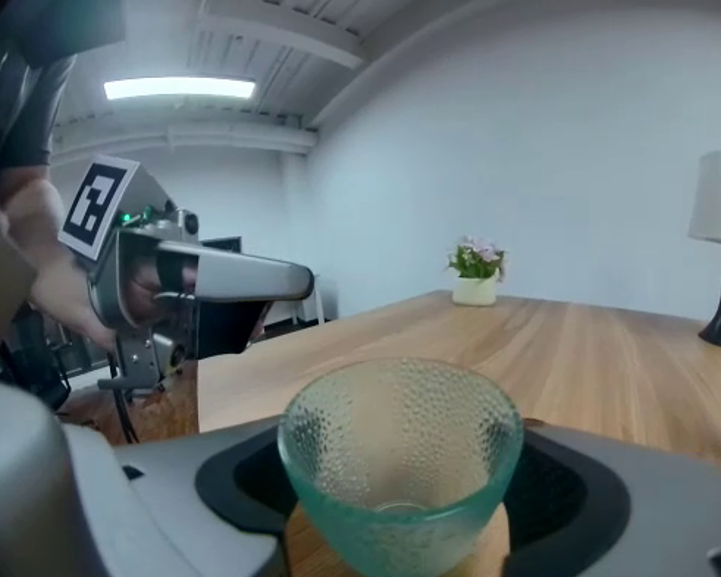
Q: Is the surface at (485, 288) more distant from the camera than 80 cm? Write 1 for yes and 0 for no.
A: 0
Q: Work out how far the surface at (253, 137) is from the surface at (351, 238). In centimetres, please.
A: 141.8 cm
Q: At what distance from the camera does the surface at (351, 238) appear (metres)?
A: 1.993 m
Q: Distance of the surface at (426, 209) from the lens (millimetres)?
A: 1324 mm
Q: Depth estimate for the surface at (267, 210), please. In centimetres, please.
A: 270.9 cm
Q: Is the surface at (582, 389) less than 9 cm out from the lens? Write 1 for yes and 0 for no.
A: 0
